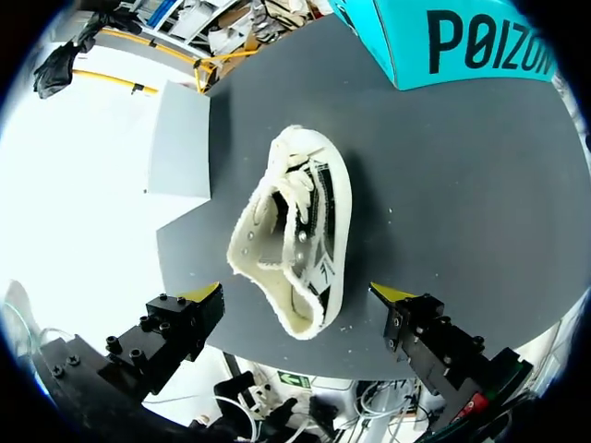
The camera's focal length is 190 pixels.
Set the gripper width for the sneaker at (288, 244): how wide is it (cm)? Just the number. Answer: 12.3
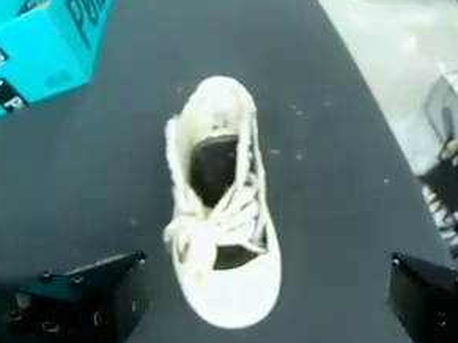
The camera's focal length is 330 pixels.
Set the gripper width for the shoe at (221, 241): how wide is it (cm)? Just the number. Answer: 7.8
